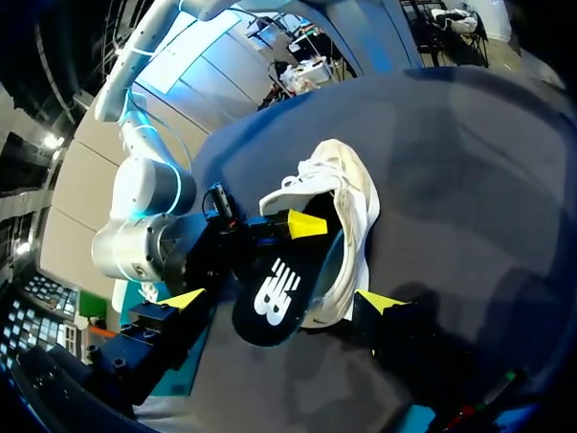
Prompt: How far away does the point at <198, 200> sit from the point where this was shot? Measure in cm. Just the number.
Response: 68.0

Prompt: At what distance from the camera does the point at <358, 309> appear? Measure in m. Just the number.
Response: 0.096

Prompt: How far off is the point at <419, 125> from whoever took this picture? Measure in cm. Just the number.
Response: 27.7

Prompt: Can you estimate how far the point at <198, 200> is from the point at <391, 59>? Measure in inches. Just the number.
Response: 36.5

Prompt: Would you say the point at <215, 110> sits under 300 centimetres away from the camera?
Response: Yes.

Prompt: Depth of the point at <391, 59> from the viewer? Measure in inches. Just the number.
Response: 20.9

